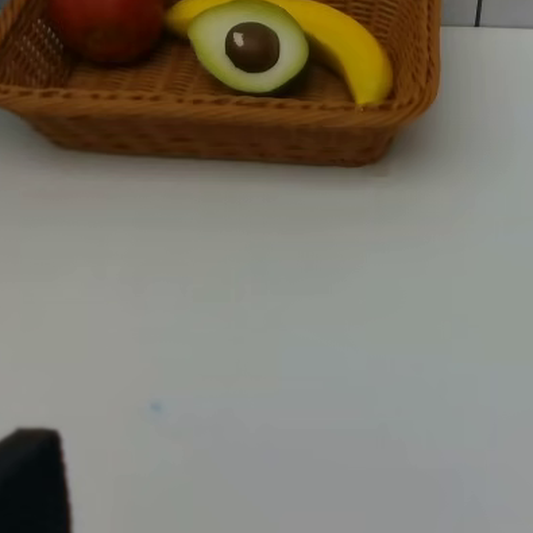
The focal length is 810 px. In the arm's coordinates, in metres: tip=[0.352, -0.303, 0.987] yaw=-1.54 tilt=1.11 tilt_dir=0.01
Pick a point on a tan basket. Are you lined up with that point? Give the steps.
Tan basket: pixel (157, 107)
Going straight down, the gripper lands: below the image
Offset right in the image ≈ -0.119 m
Offset up in the image ≈ 0.334 m
Image right, in the arm's axes = (cos(yaw), sin(yaw)) = (cos(-1.54), sin(-1.54)) = (0.031, -1.000)
Image up, in the arm's axes = (-sin(yaw), cos(yaw)) = (1.000, 0.031)
Move = offset right * image right + offset up * image up = -0.119 * (0.031, -1.000) + 0.334 * (1.000, 0.031) = (0.330, 0.129) m
Target = tip + move = (0.352, -0.303) + (0.330, 0.129) = (0.682, -0.174) m
Length of the move = sqrt(0.330^2 + 0.129^2) = 0.354 m
Lined up (within 0.02 m)? 0.354 >= 0.02, so no
